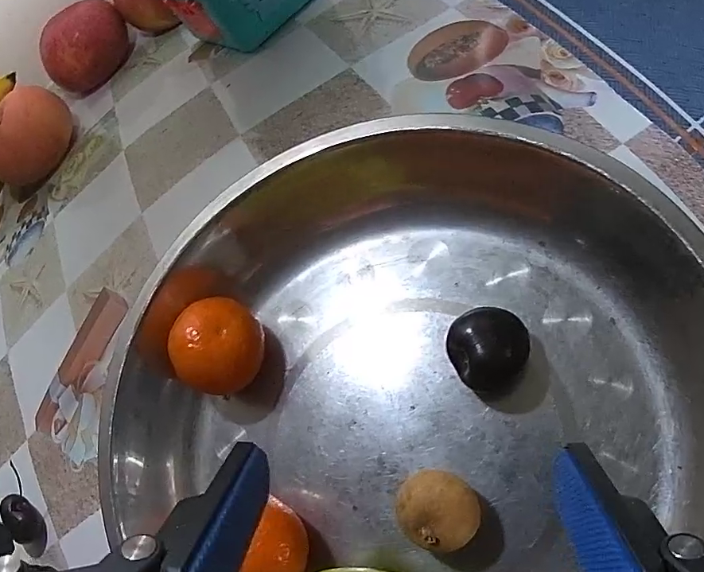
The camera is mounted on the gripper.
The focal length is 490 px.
Checking: how far is point <589, 96> from point <202, 56>?
A. 48 centimeters
B. 23 centimeters
B. 23 centimeters
Please tell me the depth of point <390, 99> as seen from the camera.
A. 40 centimeters
B. 22 centimeters
B. 22 centimeters
Where along the depth axis is point <422, 182>, counting from the camera?
A. 5 centimeters
B. 18 centimeters
C. 35 centimeters
D. 9 centimeters
B. 18 centimeters
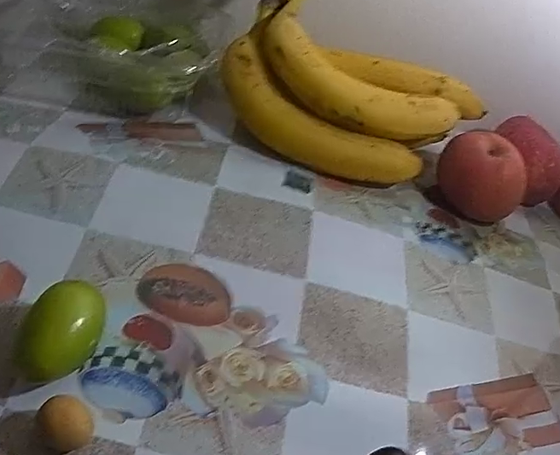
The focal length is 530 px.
Checking: how far is point <212, 376> from point <402, 45>?
A. 63 centimeters
B. 36 centimeters
B. 36 centimeters
Please tell me the depth of point <402, 45> as seen from the camera.
A. 206 centimeters
B. 98 centimeters
C. 47 centimeters
D. 433 centimeters
C. 47 centimeters
Where along the depth axis is point <187, 403>, counting from the camera?
A. 24 centimeters
B. 46 centimeters
A. 24 centimeters
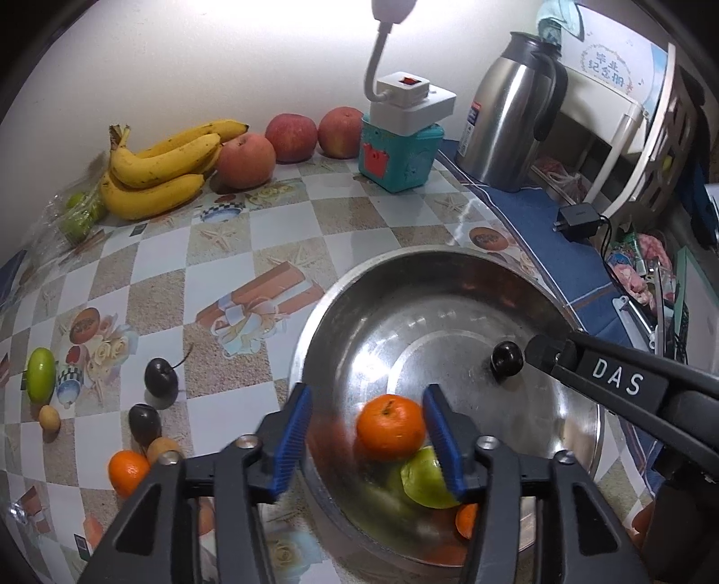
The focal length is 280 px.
Checking: how far is point <142, 382> from point <219, 131>?
A. 16 centimeters
B. 57 centimeters
C. 8 centimeters
D. 30 centimeters
D. 30 centimeters
Please tell me the depth of point <219, 131> as seen from the camera.
A. 115 centimeters
B. 12 centimeters
C. 26 centimeters
D. 54 centimeters
C. 26 centimeters
Where along the depth axis is point <544, 234>, counting from the camera?
A. 71 centimeters
B. 47 centimeters
C. 31 centimeters
D. 108 centimeters
C. 31 centimeters
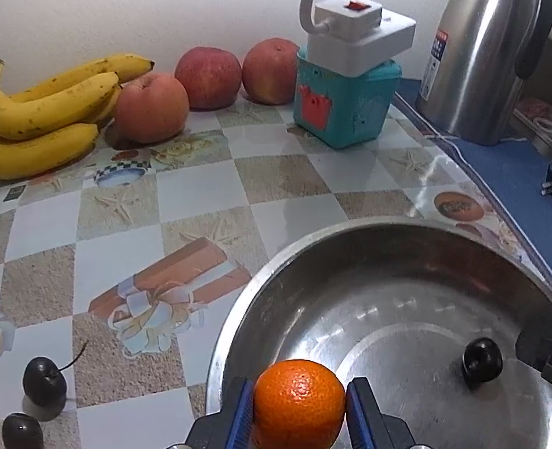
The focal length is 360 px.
Checking: how far is point <130, 183> from point <33, 347>?
A. 38 centimeters
B. 24 centimeters
C. 15 centimeters
C. 15 centimeters
Please tell me the depth of point <130, 183> as seen from the camera.
A. 28 centimeters
B. 13 centimeters
A. 28 centimeters
Where along the depth axis is point <260, 426>, counting from the camera?
A. 7 centimeters
B. 4 centimeters
C. 5 centimeters
D. 10 centimeters
D. 10 centimeters
